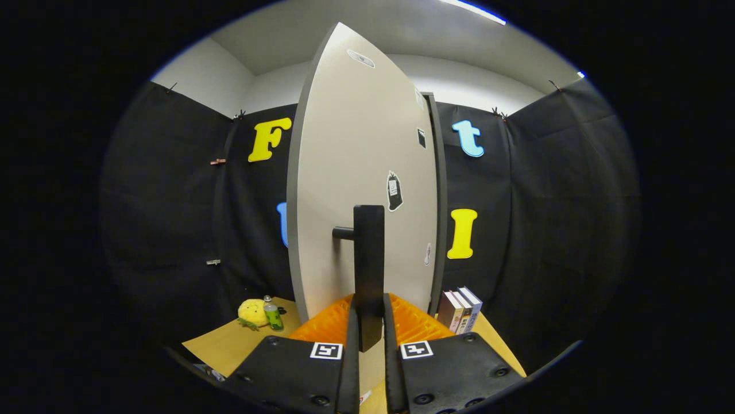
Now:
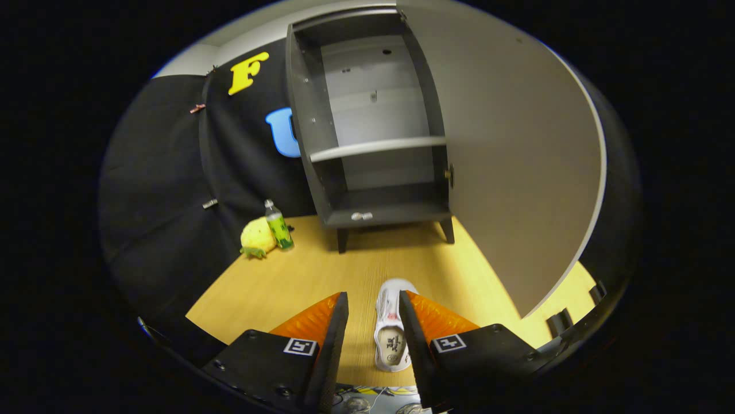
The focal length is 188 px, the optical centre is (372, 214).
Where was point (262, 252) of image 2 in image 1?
[255, 326]
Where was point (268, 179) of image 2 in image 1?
[269, 259]
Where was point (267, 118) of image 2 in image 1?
[278, 207]
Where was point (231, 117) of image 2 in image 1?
[247, 187]
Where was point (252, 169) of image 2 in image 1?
[258, 248]
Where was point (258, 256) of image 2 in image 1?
[252, 328]
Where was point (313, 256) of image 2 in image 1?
hidden
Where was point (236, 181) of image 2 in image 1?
[241, 252]
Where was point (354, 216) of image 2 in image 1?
hidden
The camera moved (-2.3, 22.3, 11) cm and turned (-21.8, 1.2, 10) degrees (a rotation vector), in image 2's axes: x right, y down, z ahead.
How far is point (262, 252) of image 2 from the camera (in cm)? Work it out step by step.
In image 1: (255, 326)
Lens distortion: too large to triangulate
Depth by eye ≈ 56.7 cm
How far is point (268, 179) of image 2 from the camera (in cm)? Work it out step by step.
In image 1: (269, 259)
Lens distortion: too large to triangulate
Depth by eye ≈ 77.9 cm
